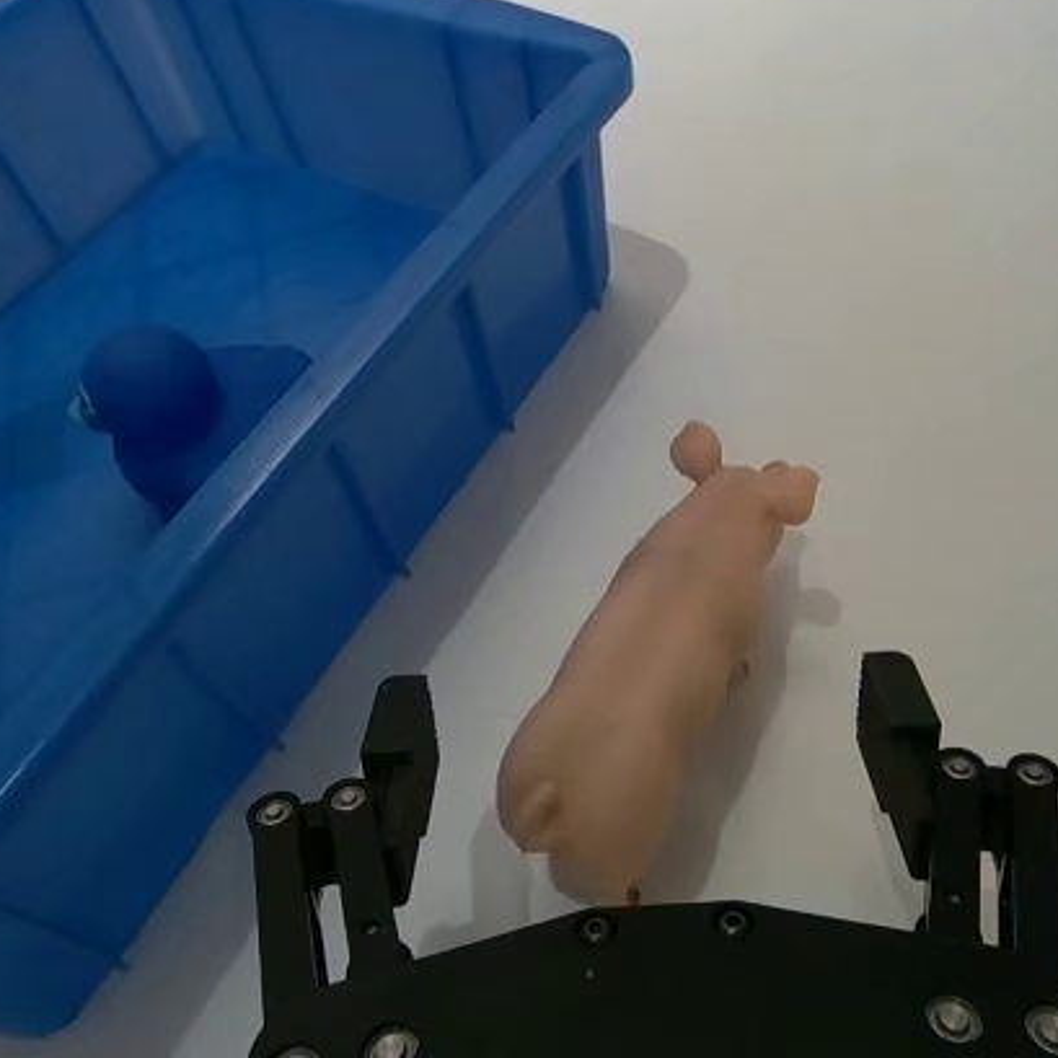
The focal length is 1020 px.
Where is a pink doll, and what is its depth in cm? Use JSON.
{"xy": [647, 640], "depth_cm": 17.4}
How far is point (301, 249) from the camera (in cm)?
30.8
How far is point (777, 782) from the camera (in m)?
0.206
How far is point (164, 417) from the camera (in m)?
0.230
